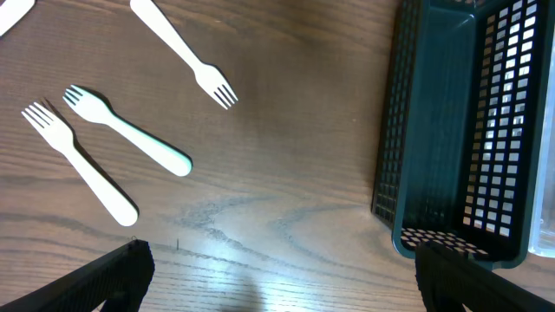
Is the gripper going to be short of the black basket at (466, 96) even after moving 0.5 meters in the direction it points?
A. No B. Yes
A.
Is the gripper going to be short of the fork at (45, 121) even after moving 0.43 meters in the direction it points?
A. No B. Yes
A.
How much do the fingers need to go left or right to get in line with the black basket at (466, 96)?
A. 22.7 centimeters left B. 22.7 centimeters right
B.
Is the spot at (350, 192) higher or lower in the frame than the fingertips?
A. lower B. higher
B.
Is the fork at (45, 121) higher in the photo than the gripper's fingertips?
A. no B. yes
B.
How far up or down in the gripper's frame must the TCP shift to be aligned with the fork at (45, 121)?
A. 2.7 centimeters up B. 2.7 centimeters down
B.
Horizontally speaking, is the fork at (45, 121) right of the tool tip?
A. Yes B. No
B.
